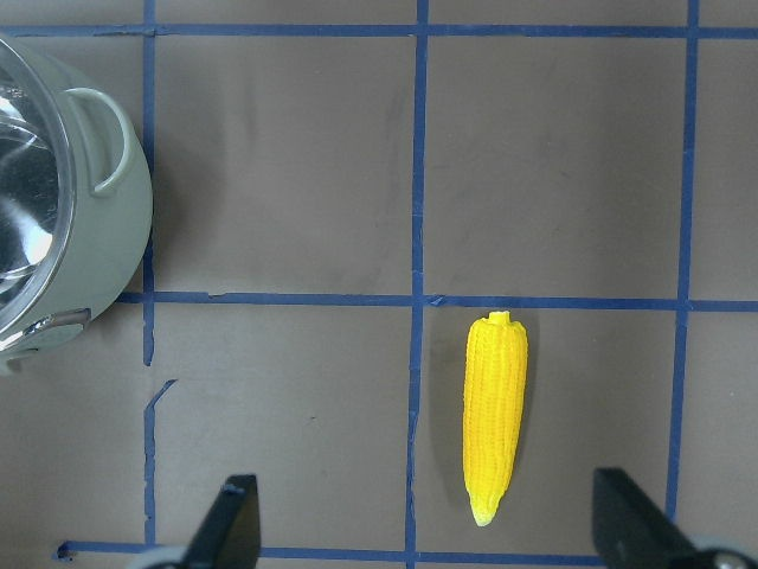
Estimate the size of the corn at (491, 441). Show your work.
Actual size ~ 18.7 cm
Endpoints: (486, 524), (499, 312)
Apparent size = sqrt((499 - 486)**2 + (524 - 312)**2) = 212 px
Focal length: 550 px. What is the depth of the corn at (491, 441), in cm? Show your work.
Distance from the camera = focal length * actual size / apparent size = 550 * 18.7 / 212 = 48.5 cm
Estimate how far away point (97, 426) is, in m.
0.509
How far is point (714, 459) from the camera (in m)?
0.498
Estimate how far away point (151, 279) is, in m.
0.499
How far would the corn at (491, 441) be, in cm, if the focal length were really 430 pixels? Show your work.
Distance from the camera = focal length * actual size / apparent size = 430 * 18.7 / 212 = 37.9 cm
